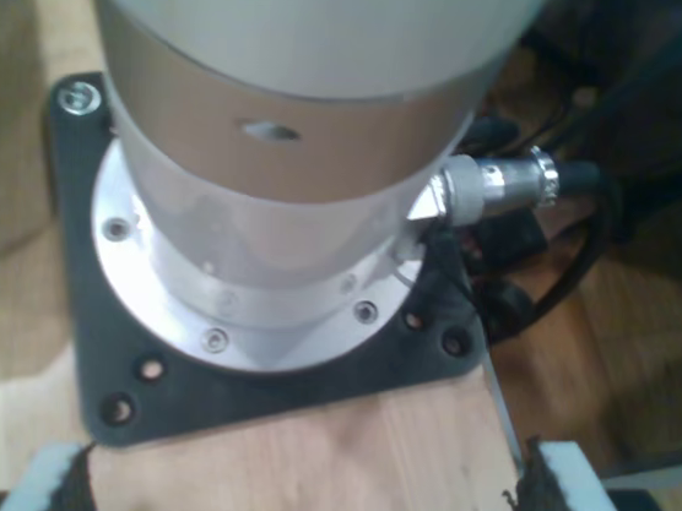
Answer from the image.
Operator: Give me the depth of point (123, 371). Tell me briefly.
Robot: Looks like 0.257 metres.
Operator: How much distance separates the camera from the metal connector located at (509, 185)? Answer in a sentence.
Robot: It's roughly 0.260 metres from the lens.
Operator: Judging by depth only, is the black plate located at (179, 389) nearer to the viewer than point (280, 164)? True or false?
Robot: False
Operator: I want to know how far point (461, 463) is from the camera. Answer in a sentence.
Robot: I'd estimate 0.271 metres.
Operator: is the camera less than 0.16 metres away from point (476, 68)
True or false?
Robot: True
Operator: What is the depth value of point (17, 272)? Tell me briefly.
Robot: Roughly 0.267 metres.
Operator: At what distance from the camera does point (452, 494) appear? Answer in a sentence.
Robot: Its depth is about 0.267 metres.
